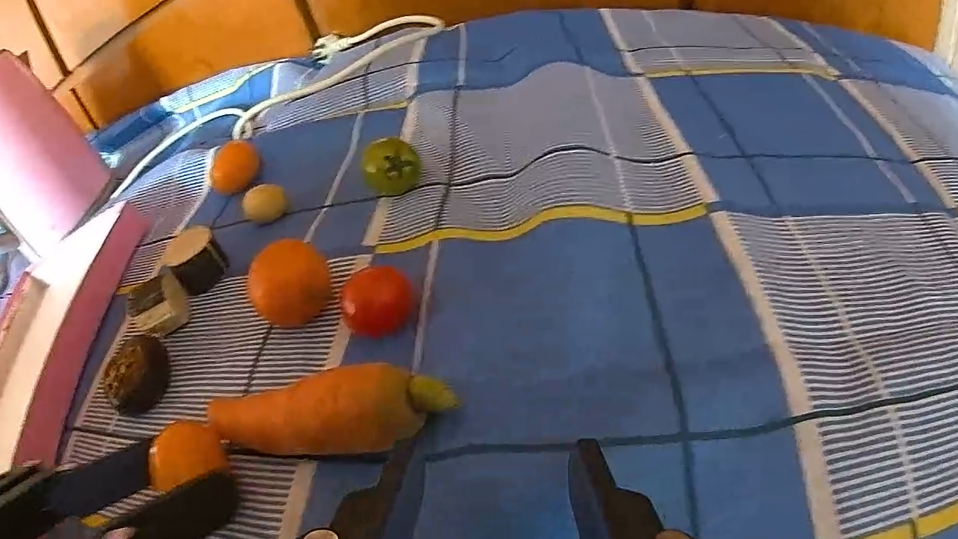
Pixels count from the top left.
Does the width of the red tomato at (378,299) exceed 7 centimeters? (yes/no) No
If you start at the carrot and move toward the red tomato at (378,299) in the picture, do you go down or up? Up
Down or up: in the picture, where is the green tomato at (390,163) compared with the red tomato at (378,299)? Up
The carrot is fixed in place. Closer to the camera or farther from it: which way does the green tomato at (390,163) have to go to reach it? Closer
